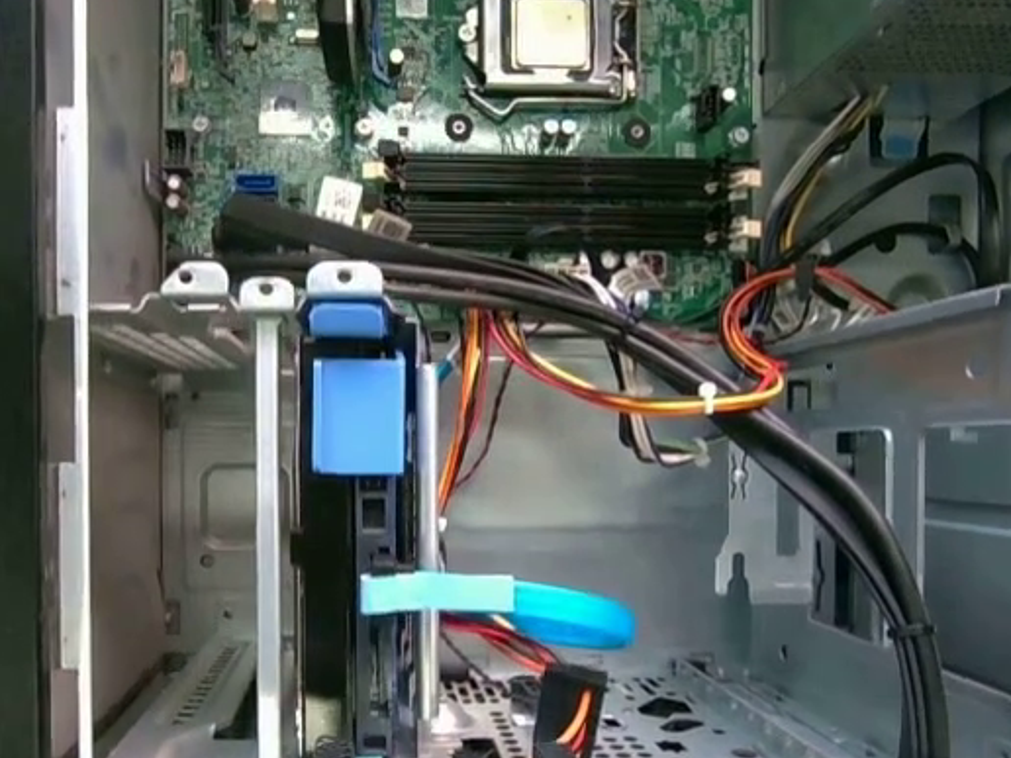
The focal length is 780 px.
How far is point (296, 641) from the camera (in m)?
0.185
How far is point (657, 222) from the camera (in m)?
0.317
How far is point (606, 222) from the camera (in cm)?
31.7
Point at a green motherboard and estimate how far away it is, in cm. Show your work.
Location: (253, 104)
Edge pixels: (165, 119), (751, 119)
Size in the image = 751 - 165 = 586 px
True size ≈ 24.5 cm
Depth = focal length × true size / size in the image = 780 × 24.5 / 586 = 32.6 cm
